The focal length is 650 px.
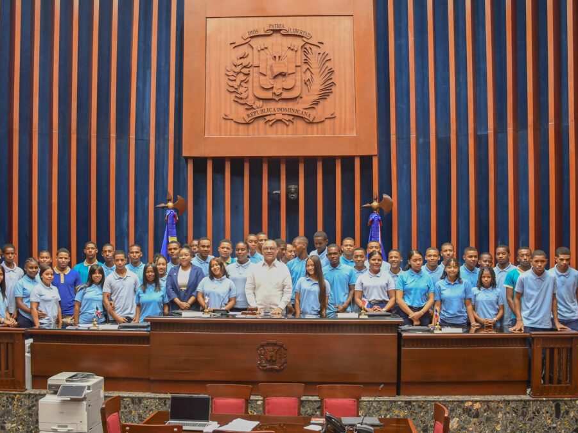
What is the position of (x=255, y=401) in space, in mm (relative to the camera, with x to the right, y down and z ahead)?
(-269, 1506, 5272)

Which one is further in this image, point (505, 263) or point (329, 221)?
point (329, 221)

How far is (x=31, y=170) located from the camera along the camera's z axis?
27.1 ft

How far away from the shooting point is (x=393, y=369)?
17.4ft

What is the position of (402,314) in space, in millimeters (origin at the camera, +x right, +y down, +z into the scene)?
(1081, 932, 6152)

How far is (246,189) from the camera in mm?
8699

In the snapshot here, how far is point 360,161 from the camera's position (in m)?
8.81

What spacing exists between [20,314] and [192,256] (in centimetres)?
179

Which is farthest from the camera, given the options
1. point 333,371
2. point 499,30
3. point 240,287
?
point 499,30

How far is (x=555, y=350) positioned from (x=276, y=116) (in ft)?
15.8

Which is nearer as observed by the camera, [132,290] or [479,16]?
[132,290]

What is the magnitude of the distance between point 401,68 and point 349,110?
914mm

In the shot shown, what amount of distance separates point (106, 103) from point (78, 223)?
167cm

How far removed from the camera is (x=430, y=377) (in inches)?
207

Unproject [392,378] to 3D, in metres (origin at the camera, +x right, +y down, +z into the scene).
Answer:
(0.84, 1.33, 5.30)

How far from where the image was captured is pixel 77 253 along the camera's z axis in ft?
27.7

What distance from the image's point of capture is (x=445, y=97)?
8.57 m

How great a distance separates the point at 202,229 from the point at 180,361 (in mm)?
3573

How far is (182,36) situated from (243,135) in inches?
65.3

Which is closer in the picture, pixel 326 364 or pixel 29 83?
pixel 326 364

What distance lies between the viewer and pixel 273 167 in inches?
356

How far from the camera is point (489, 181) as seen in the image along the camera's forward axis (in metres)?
8.17

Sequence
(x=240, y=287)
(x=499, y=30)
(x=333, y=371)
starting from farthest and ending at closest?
(x=499, y=30) > (x=240, y=287) > (x=333, y=371)
